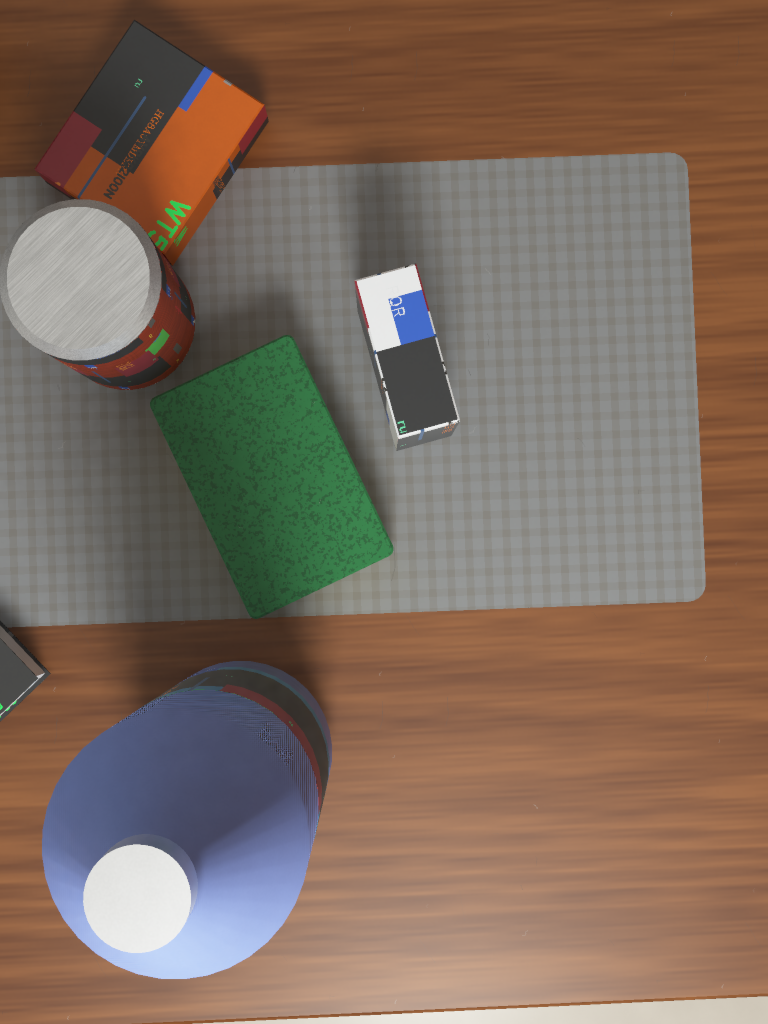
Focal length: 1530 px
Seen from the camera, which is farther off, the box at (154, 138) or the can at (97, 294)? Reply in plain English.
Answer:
Comparing how far the box at (154, 138) and the can at (97, 294) are from the camera, the farther is the box.
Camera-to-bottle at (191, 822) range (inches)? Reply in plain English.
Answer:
In this image, the depth of the bottle at (191, 822) is roughly 18.0 in.
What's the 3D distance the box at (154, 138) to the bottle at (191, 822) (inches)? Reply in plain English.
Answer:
distance from the box at (154, 138) to the bottle at (191, 822) is roughly 14.7 in
